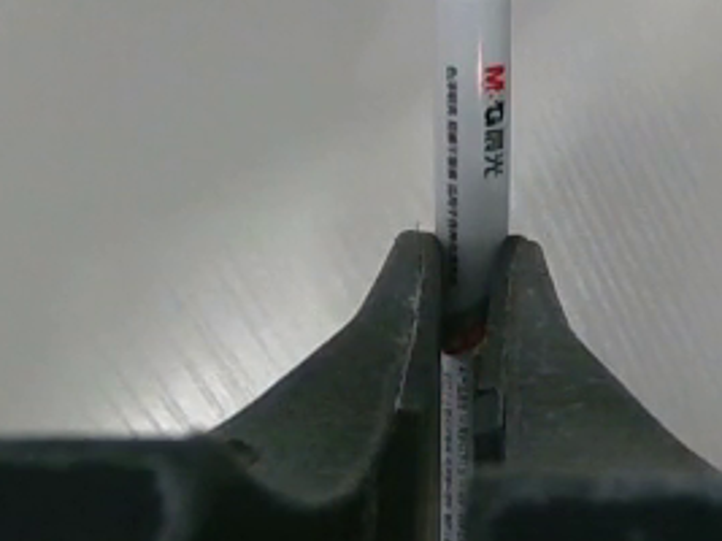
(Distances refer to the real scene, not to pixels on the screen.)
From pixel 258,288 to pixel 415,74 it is 5.5 centimeters.
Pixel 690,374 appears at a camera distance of 25.2 centimeters.
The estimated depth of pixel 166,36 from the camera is 20.9 centimeters.
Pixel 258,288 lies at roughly 22.5 centimeters from the camera.
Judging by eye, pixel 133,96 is 21.1 centimeters from the camera.
